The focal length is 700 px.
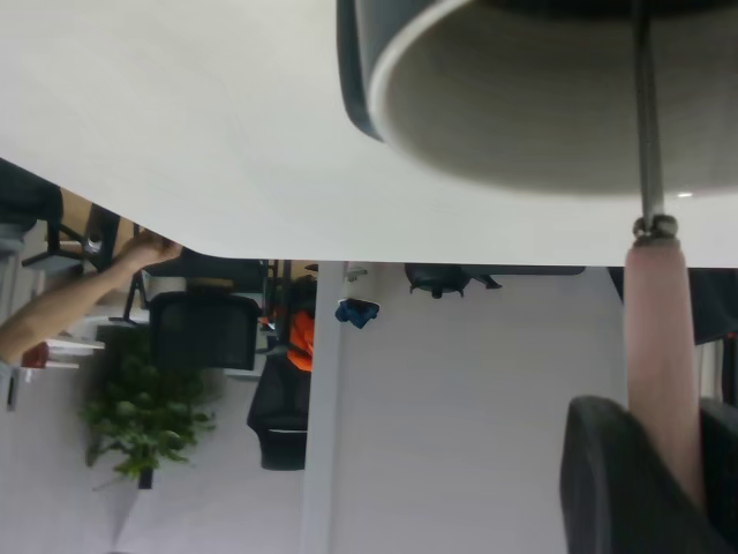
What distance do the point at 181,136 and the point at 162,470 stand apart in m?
3.757

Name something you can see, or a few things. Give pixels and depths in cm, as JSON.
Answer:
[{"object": "pink handle", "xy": [660, 335], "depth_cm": 11.2}]

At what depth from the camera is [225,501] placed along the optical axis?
3.707 m

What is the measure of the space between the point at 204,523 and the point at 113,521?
0.535 metres

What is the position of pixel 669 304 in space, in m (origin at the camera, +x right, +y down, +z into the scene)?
(0.046, 0.003, 0.113)

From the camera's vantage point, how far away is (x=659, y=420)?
0.110 metres

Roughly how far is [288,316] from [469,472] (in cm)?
170.7

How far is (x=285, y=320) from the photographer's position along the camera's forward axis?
2963mm

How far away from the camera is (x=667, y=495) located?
0.090 meters

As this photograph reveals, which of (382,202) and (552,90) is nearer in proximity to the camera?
(552,90)

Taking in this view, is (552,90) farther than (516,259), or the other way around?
(516,259)

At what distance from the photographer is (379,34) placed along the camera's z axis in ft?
0.291

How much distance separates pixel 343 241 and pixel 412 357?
90.1 cm

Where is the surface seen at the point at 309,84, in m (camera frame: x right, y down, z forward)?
(-0.029, -0.087, 0.309)

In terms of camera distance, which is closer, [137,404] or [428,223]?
[428,223]

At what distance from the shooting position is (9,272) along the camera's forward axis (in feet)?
4.827

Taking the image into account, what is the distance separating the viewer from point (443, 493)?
4.613 ft

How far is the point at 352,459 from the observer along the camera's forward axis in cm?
146.7
